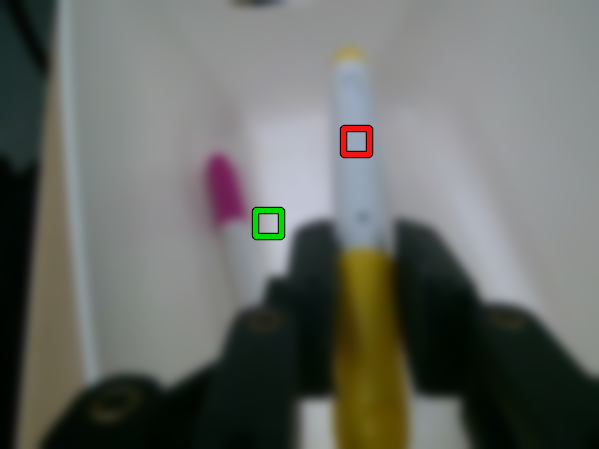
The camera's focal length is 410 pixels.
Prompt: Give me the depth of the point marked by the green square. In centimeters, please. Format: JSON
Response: {"estimate_cm": 24.5}

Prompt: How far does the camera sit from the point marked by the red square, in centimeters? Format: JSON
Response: {"estimate_cm": 12.0}

